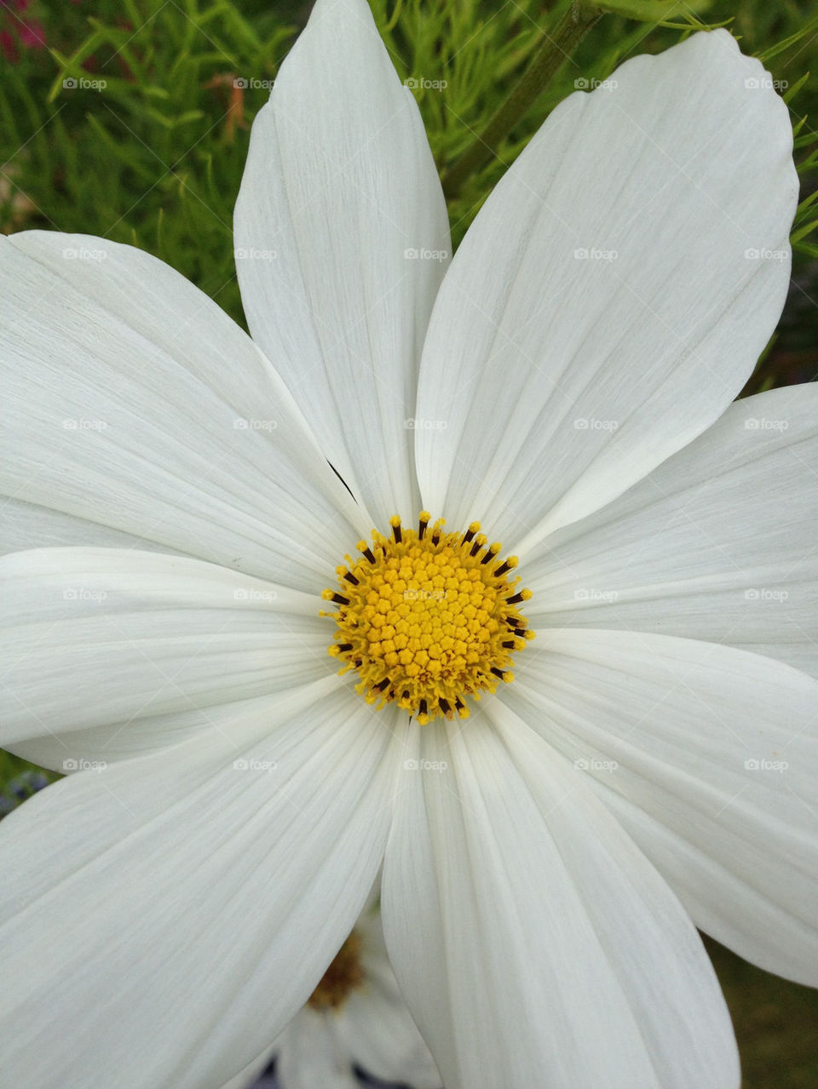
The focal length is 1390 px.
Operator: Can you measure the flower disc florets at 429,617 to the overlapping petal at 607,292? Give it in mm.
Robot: Straight line: 26 millimeters.
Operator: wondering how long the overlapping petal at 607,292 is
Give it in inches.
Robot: Around 1.5 inches, longest side.
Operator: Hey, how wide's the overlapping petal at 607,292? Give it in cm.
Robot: Just about 2.2 centimeters.
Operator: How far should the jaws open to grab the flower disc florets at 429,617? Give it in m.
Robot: That'd be about 0.015 meters.
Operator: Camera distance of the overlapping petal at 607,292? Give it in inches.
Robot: Approximately 3.8 inches.
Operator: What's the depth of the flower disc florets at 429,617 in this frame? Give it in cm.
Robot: Estimated at 9.8 centimeters.
